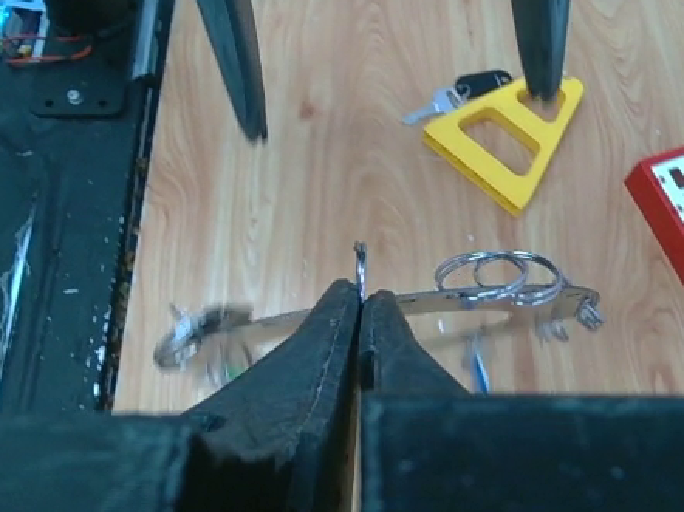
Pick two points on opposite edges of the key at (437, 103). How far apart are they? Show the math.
Real size ≈ 5.0 cm
Edges: (403, 121), (457, 94)
Size in the image = √((457 − 403)² + (121 − 94)²) = 60 px
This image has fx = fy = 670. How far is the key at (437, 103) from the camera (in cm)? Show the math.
Distance from the camera = focal length × real size / size in the image = 670 × 5.0 / 60 = 55.8 cm
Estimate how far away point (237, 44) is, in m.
0.144
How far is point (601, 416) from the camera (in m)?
0.034
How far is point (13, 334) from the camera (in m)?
0.432
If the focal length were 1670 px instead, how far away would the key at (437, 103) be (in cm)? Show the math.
Distance from the camera = focal length × real size / size in the image = 1670 × 5.0 / 60 = 139.2 cm
